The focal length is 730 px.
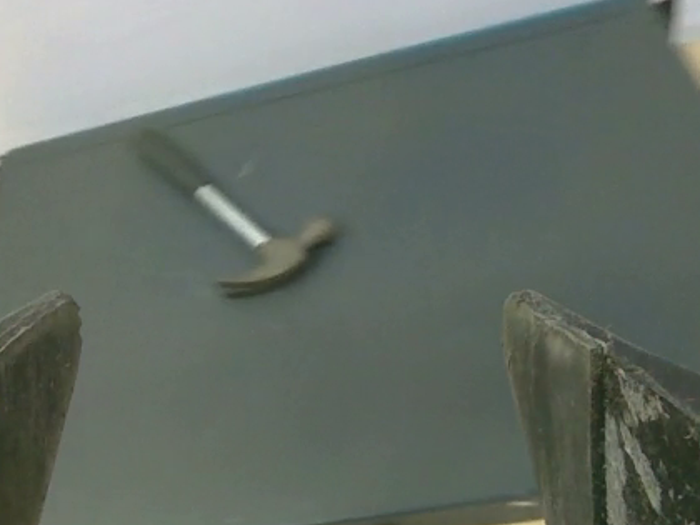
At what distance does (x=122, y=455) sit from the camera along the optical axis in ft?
1.115

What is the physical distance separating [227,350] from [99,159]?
18.9cm

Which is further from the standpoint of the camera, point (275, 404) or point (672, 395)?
point (275, 404)

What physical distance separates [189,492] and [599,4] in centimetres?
35.9

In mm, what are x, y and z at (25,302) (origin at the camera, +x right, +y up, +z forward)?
(-190, -23, 412)

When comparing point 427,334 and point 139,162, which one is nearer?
point 427,334

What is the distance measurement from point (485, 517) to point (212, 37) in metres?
0.325

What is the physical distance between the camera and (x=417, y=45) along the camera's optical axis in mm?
457

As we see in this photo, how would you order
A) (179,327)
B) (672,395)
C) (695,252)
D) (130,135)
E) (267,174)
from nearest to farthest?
1. (672,395)
2. (695,252)
3. (179,327)
4. (267,174)
5. (130,135)

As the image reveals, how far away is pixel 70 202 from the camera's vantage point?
1.481 feet

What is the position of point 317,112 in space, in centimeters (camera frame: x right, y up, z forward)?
(-2.1, 9.3, 44.5)

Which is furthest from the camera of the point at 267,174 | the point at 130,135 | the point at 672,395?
the point at 130,135

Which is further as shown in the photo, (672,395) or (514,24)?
(514,24)

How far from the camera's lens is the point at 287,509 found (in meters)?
0.309

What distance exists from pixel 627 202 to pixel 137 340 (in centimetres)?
25.6

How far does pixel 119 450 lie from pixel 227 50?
0.857ft

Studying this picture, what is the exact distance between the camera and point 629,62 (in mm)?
406

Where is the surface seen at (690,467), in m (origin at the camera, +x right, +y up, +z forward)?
(0.038, -0.023, 0.084)

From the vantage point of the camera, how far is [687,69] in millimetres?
394

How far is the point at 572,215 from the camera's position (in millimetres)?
358

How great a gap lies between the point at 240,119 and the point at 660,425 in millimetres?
400

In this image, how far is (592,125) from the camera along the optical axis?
0.387 metres

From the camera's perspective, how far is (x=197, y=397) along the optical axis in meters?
0.349
